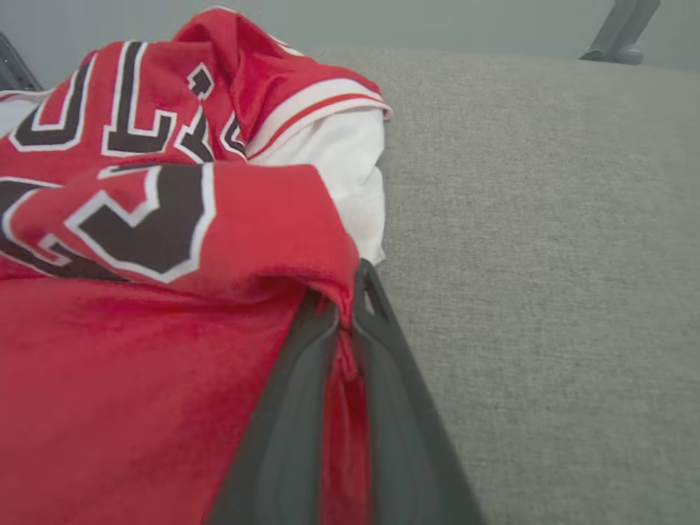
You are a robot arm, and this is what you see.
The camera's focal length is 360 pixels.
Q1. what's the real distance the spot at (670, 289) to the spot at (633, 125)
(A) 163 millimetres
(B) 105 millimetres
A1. (B)

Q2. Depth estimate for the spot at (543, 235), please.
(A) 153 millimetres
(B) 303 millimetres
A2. (A)

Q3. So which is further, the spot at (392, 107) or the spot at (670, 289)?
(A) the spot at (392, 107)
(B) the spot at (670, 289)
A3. (A)

